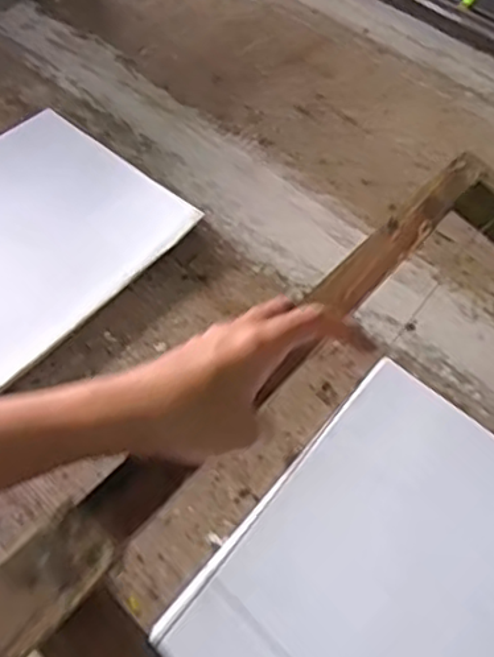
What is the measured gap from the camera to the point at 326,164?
0.753 m

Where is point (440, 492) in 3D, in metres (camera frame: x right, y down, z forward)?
(0.126, 0.104, 0.558)

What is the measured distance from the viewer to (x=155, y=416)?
1.154 ft

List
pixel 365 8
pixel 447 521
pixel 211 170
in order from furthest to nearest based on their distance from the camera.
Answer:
pixel 365 8, pixel 211 170, pixel 447 521

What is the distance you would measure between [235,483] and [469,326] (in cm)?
25.3

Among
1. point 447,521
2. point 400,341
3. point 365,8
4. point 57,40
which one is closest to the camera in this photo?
point 447,521

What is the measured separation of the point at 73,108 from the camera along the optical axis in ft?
2.412

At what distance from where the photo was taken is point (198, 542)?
52.0 cm

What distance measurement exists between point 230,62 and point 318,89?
0.353 feet

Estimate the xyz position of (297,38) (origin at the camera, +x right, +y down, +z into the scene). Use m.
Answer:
(0.063, -0.347, 0.857)

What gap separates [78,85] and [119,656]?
0.592 m

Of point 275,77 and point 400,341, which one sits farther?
point 275,77

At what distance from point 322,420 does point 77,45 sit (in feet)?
1.633

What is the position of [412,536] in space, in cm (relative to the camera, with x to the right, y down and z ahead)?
(10.3, 12.8, 53.8)

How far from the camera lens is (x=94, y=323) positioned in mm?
583

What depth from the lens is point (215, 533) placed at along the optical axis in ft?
1.723

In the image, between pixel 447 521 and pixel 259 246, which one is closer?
pixel 447 521

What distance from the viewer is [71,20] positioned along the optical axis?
0.814 metres

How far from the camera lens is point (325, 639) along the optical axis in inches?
19.26

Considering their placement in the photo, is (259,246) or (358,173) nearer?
(259,246)

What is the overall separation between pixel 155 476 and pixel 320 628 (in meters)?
0.182

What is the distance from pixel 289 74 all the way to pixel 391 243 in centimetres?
36.9

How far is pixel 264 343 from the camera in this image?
376mm
